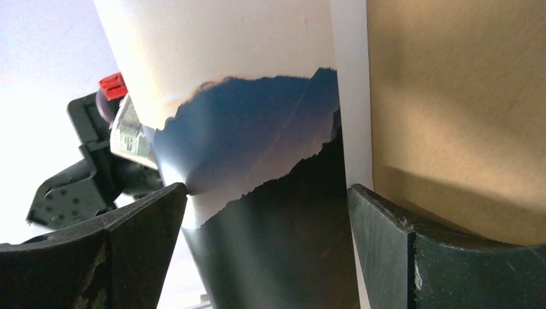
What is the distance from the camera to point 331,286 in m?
0.168

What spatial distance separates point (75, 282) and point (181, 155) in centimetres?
7.9

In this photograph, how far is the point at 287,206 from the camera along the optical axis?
0.483ft

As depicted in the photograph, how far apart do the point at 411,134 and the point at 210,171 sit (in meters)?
0.094

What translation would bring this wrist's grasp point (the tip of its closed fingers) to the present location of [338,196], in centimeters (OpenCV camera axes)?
(3.9, 0.4, 0.2)

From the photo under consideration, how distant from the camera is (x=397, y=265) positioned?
8.8 cm

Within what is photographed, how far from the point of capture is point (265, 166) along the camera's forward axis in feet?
0.456

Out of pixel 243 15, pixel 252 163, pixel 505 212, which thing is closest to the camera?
pixel 505 212

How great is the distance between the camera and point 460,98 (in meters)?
0.087

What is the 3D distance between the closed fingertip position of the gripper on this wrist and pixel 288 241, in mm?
32

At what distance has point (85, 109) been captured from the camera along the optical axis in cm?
27.4

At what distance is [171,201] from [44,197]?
23.9 centimetres

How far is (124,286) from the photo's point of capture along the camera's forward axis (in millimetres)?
89

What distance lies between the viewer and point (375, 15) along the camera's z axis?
11.7cm

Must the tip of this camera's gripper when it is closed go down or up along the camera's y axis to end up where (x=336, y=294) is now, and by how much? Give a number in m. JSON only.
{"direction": "down", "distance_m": 0.068}

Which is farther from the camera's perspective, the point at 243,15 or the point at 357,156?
the point at 357,156

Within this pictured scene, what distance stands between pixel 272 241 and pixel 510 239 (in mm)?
104

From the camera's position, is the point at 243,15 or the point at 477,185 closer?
the point at 477,185

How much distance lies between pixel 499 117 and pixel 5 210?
0.783 meters

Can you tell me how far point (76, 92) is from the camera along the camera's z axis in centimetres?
47.1

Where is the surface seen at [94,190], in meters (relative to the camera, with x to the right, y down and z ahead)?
(-0.185, 0.038, 0.280)

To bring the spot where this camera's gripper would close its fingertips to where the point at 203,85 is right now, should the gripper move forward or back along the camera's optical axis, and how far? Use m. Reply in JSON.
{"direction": "back", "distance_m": 0.023}

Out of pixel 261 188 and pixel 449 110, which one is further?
pixel 261 188

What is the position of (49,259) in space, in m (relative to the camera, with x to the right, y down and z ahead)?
(-0.050, 0.023, 0.060)

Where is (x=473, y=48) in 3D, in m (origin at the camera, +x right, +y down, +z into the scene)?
(0.055, -0.029, 0.078)

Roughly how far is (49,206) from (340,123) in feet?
1.004

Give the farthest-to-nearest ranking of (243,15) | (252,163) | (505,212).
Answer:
1. (252,163)
2. (243,15)
3. (505,212)
